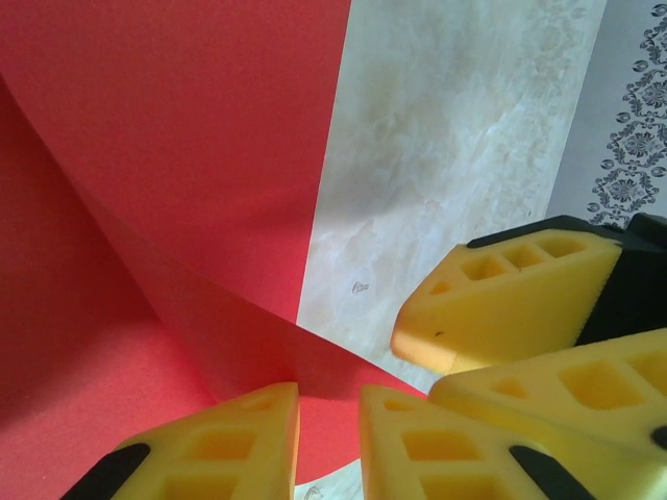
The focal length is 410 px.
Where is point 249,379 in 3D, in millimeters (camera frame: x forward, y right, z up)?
(97, -18, -30)

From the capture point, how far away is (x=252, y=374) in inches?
3.80

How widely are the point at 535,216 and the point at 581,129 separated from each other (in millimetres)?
164

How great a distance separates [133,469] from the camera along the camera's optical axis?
0.190ft

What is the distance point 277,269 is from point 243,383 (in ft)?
0.146

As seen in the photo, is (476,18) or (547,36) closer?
(476,18)

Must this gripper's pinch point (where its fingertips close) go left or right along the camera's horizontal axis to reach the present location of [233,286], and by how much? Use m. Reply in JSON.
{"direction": "left", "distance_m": 0.028}

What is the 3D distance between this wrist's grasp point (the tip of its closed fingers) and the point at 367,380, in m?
0.014

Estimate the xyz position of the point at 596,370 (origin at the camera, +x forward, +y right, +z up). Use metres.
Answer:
(0.065, 0.043, -0.019)

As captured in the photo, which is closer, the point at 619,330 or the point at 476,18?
the point at 619,330

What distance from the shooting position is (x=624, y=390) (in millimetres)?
61

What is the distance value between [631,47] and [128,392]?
0.624 metres

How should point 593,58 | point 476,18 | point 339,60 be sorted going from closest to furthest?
point 339,60, point 476,18, point 593,58

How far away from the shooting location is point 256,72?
10.5 cm

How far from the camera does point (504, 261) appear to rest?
0.319 ft

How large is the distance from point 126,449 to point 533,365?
67mm

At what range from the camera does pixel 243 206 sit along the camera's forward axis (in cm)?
11.5

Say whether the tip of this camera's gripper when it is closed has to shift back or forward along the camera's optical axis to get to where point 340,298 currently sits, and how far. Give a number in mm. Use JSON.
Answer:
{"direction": "forward", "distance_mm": 78}

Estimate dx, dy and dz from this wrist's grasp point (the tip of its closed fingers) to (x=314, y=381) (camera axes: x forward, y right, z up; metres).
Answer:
(0.005, -0.004, 0.004)

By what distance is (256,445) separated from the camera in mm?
64

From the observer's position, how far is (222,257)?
11.4 centimetres

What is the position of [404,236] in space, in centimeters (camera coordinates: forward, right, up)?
(20.5, 3.9, 0.8)

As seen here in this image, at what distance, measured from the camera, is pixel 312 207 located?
13.9 centimetres

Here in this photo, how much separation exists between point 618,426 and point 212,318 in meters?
0.075

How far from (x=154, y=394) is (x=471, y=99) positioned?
207 millimetres

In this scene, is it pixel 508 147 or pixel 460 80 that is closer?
pixel 460 80

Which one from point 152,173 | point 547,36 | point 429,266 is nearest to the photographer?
point 152,173
